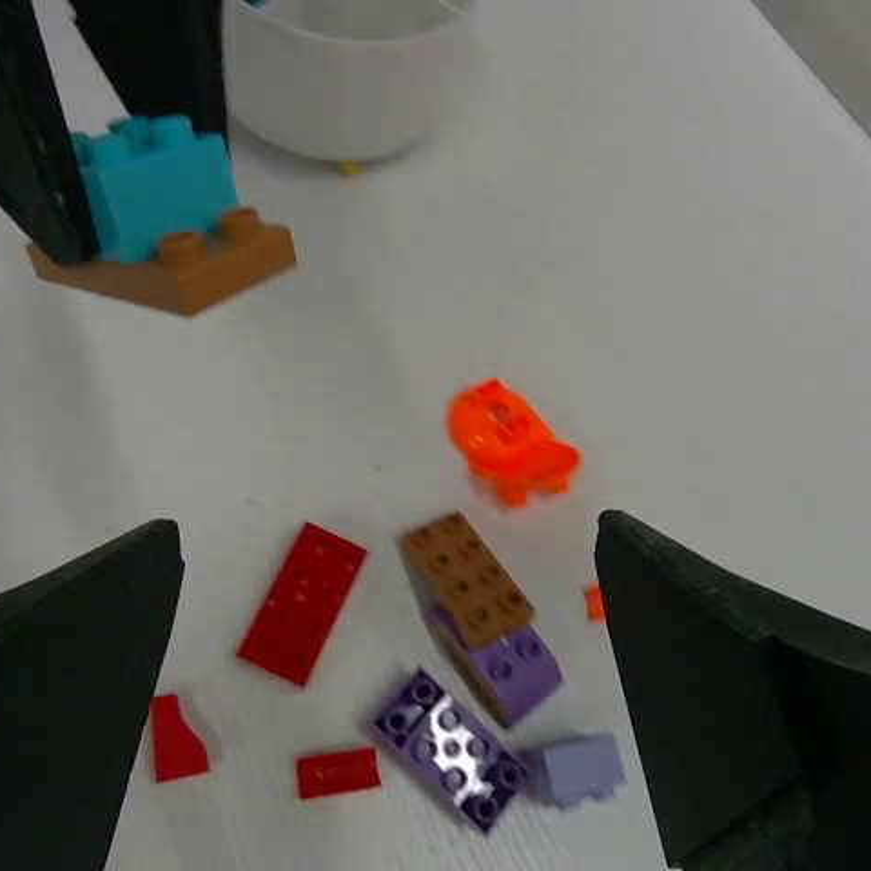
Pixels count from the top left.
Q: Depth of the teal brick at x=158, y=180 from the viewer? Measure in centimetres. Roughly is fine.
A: The camera is 15 centimetres from the teal brick at x=158, y=180.
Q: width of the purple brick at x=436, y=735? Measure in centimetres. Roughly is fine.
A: It measures about 3 centimetres.
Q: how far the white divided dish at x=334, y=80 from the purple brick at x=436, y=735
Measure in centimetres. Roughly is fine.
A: The distance is about 31 centimetres.
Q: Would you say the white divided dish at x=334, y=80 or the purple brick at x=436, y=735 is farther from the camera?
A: That would be the white divided dish.
